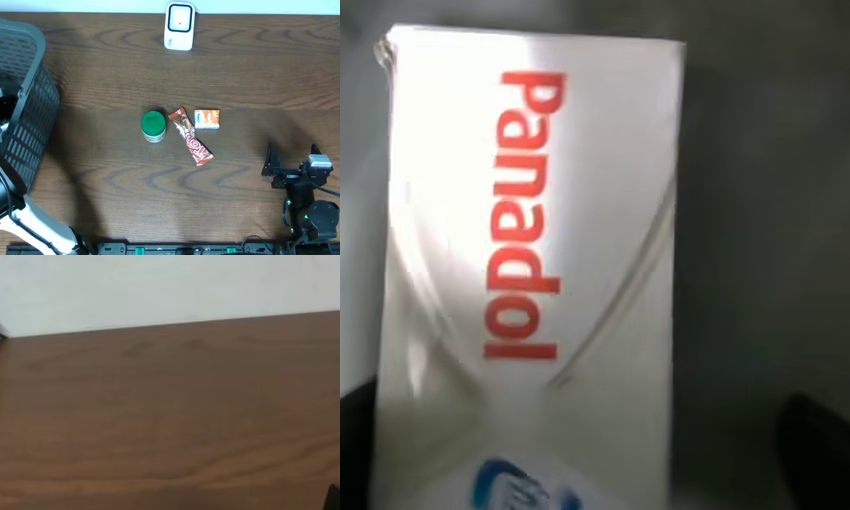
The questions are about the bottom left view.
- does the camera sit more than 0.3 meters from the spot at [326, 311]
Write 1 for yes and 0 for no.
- 1
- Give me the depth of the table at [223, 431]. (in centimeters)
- 37.0 centimeters
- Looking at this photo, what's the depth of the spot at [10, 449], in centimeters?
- 35.4 centimeters
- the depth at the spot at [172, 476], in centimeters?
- 32.3 centimeters
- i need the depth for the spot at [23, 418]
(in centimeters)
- 39.6 centimeters
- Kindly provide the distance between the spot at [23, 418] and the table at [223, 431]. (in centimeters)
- 20.8 centimeters
